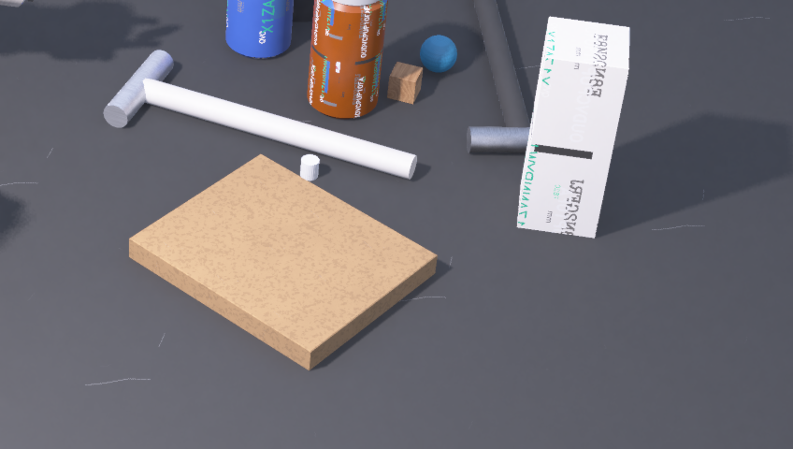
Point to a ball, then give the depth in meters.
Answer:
(438,53), 2.022 meters

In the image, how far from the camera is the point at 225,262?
1.740 meters

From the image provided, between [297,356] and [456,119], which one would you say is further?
[456,119]

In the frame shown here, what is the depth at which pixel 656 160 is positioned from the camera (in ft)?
6.441

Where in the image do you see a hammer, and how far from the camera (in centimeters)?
[504, 88], 199.8 centimeters

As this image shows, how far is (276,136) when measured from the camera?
1.913 meters

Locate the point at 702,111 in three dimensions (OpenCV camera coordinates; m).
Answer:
(0.327, -0.120, 2.039)

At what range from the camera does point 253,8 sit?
1992 millimetres

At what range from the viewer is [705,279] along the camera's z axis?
5.977ft

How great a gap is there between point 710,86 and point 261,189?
54.5cm

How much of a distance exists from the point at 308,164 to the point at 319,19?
5.87 inches

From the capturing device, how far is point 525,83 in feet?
6.722

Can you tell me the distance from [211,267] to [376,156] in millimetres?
239

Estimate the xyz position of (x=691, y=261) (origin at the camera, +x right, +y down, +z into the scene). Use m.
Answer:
(0.284, 0.036, 1.841)

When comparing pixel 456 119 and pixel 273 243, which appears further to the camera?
pixel 456 119

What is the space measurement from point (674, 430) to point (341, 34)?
20.81 inches

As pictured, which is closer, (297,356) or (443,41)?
(297,356)

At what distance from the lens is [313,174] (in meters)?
1.880

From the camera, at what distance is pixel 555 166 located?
1.805 meters
